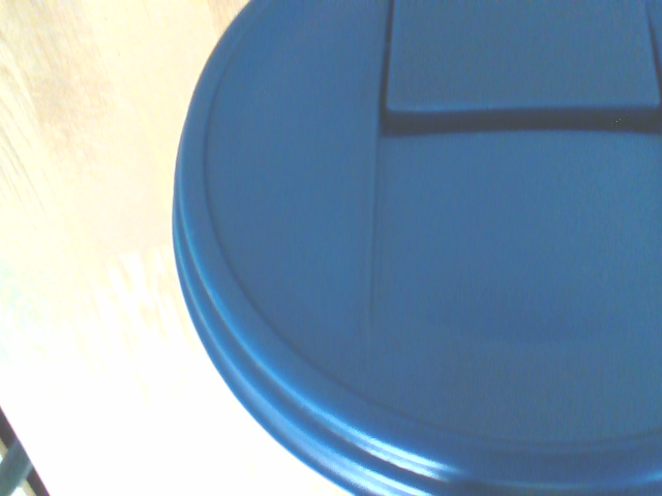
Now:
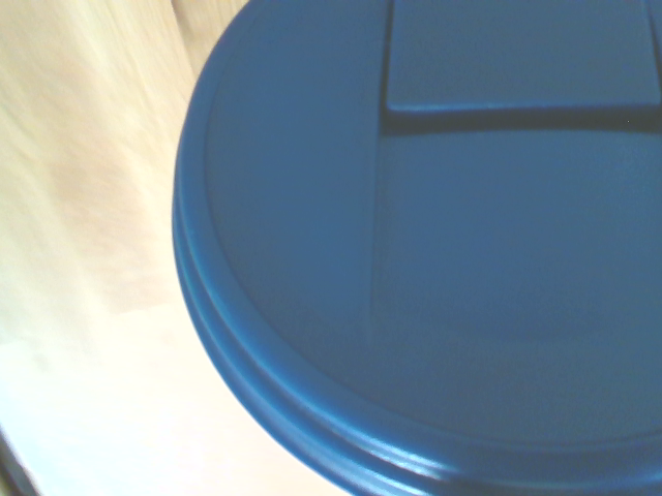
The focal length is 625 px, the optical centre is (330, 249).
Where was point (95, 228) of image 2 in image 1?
[83, 154]
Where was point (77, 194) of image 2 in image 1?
[60, 112]
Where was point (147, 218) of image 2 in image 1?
[144, 144]
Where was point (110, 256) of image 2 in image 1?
[101, 188]
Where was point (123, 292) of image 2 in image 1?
[118, 230]
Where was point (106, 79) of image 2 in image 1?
out of view
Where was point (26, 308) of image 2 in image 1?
[7, 243]
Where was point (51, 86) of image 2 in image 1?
out of view
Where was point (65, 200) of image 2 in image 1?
[47, 119]
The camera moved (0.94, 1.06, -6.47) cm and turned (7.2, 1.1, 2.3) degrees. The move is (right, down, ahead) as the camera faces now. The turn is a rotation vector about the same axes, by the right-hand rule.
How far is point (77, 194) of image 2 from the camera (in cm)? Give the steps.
Match in image 1: (60, 112)
Lens distortion: small
With the camera's turn undone = (60, 112) rotated by (-7.2, -1.1, -2.3) degrees = (47, 203)
Parallax in x = 47 − 77 = -30 px
Pixels from centre = 47 − 330 = -283 px
Depth = (focal length × move right − pixels from centre × move ahead) ÷ parallax = (625 × 0.94 − (-283) × (-6.47)) ÷ (-30) = (587.5 − 1831.01) ÷ (-30) = -1243.51 ÷ (-30) = 41.5 cm
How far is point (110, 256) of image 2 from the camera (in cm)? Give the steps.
Match in image 1: (101, 188)
Lens distortion: small
With the camera's turn undone = (101, 188) rotated by (-7.2, -1.1, -2.3) degrees = (87, 276)
Parallax in x = 87 − 110 = -23 px
Pixels from centre = 87 − 330 = -243 px
Depth = (focal length × move right − pixels from centre × move ahead) ÷ parallax = (625 × 0.94 − (-243) × (-6.47)) ÷ (-23) = (587.5 − 1572.21) ÷ (-23) = -984.71 ÷ (-23) = 42.8 cm
